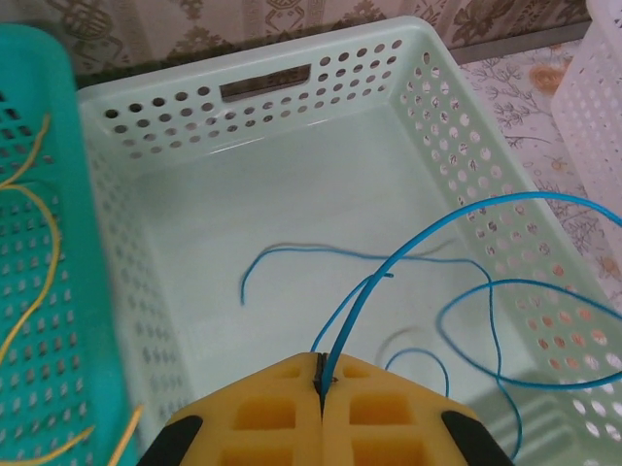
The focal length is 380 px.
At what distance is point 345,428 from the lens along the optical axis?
0.06 metres

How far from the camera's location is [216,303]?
10.57 inches

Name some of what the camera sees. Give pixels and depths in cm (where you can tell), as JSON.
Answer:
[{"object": "mint basket", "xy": [263, 82], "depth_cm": 27.1}, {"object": "blue cable", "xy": [338, 342]}, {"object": "green basket", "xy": [39, 58], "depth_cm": 20.6}]

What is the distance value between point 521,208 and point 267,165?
18.9 cm

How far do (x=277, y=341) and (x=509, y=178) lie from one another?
19.1 cm

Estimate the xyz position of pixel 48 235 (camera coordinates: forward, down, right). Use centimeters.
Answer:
(27.0, 0.1, -19.2)

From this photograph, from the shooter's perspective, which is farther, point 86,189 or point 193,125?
point 193,125

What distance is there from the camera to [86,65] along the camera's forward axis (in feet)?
0.92

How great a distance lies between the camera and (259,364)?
0.26m

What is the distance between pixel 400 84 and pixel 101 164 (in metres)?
0.24

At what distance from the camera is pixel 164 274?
0.27 meters

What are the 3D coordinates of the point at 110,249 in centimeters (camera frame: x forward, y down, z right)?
(19.2, 0.8, -10.4)

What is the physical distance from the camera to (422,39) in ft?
0.92

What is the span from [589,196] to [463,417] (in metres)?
0.35

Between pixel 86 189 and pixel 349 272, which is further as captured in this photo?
pixel 349 272

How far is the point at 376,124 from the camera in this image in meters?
0.34

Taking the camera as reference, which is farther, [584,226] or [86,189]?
[584,226]

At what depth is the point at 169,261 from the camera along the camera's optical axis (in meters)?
0.28
